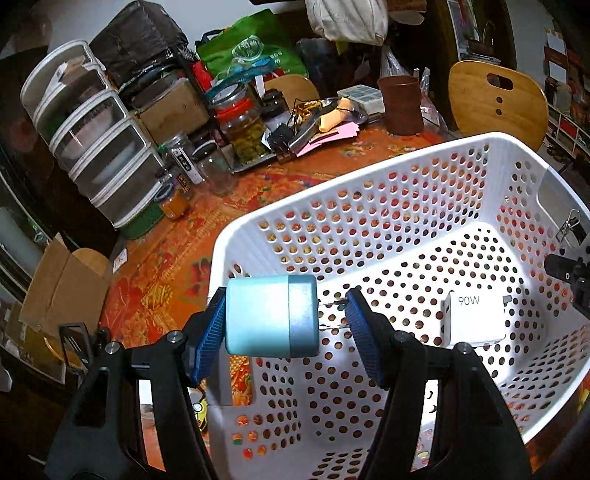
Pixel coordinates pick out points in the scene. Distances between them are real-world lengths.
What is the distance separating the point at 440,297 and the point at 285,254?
0.166 meters

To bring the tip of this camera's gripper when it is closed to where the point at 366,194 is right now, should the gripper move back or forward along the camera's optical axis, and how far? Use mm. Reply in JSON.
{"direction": "forward", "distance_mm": 54}

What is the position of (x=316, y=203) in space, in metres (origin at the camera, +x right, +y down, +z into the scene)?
(0.023, -0.024, 0.188)

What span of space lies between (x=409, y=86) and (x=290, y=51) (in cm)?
70.2

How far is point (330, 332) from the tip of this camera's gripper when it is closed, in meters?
0.112

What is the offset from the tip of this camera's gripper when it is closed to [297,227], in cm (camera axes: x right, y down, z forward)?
(0.8, -3.9, 7.6)

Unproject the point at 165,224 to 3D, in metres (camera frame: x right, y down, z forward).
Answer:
(-0.315, -0.019, 0.519)

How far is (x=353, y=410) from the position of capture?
0.151 metres

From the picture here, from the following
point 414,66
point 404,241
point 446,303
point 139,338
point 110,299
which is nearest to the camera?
point 446,303

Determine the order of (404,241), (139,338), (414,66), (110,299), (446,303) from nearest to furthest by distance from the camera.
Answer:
(446,303)
(404,241)
(139,338)
(110,299)
(414,66)

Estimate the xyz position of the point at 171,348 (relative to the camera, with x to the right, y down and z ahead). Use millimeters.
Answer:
(-41, 40, 63)

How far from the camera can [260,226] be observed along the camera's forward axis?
191mm

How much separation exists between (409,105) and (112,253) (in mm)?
887

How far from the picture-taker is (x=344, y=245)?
0.219m

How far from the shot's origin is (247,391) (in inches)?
8.09

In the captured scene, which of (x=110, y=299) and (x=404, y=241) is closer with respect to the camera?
(x=404, y=241)

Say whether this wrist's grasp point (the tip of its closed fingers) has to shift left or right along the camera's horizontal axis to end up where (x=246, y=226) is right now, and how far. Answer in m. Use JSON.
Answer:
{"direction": "left", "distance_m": 0.034}

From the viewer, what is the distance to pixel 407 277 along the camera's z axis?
0.708 ft

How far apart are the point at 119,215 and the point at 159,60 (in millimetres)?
661

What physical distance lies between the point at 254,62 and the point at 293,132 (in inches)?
23.07

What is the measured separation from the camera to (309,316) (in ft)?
0.315

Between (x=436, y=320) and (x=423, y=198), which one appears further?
(x=423, y=198)

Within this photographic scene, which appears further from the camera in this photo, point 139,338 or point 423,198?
point 139,338

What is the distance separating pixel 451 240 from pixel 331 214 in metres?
0.159

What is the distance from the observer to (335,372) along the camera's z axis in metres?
0.182

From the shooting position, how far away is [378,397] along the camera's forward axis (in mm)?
150

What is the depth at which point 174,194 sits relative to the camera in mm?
469
